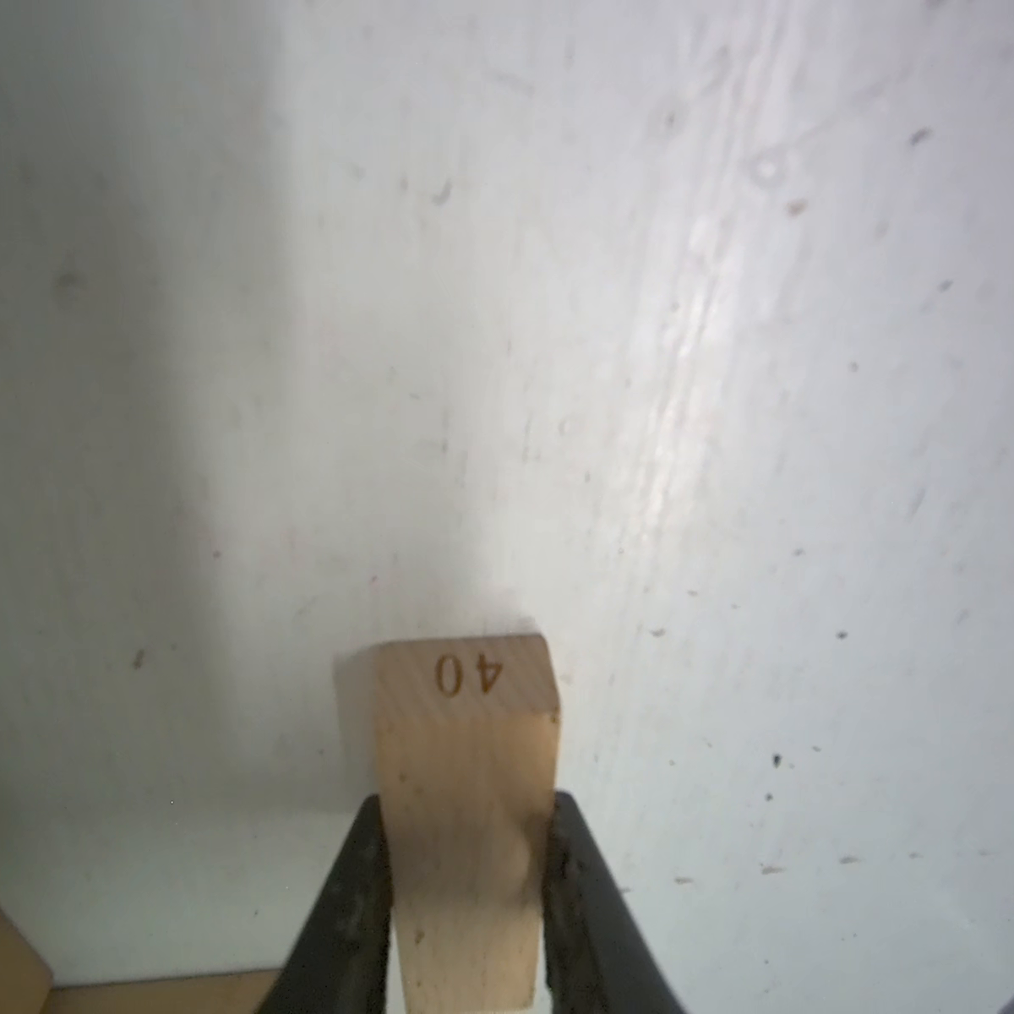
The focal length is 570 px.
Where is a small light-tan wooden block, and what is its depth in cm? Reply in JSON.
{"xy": [466, 699], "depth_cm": 7.3}
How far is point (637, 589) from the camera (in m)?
0.076
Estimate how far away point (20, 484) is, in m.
0.063
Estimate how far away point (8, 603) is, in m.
0.071
